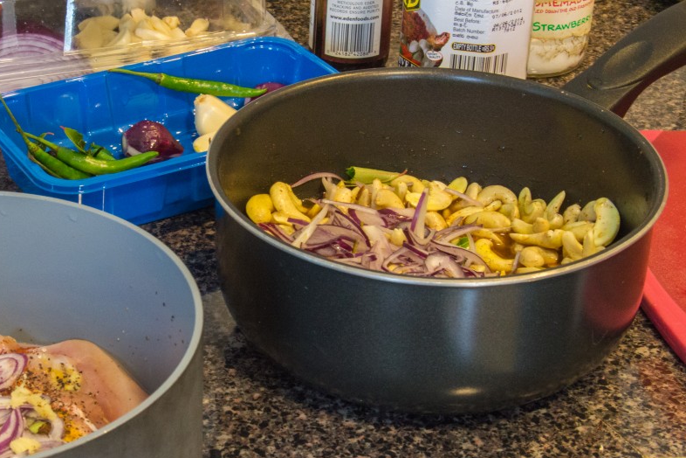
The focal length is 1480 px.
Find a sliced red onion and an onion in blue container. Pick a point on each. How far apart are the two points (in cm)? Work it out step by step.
Sliced red onion: at (7, 61), depth ≈ 89.4 cm
Onion in blue container: at (151, 141), depth ≈ 81.7 cm
Gap across the image ≈ 10.7 cm
Depth gap = 89.4 − 81.7 = 7.7 cm
Distance = √(gap across the image² + depth gap²) = √(10.7² + 7.7²) = 13.2 cm
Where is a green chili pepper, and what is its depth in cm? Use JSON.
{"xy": [195, 84], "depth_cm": 86.3}
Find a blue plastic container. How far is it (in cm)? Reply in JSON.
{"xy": [128, 107], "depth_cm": 86.4}
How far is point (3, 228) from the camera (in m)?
0.65
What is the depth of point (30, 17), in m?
0.91
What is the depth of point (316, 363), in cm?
63.9
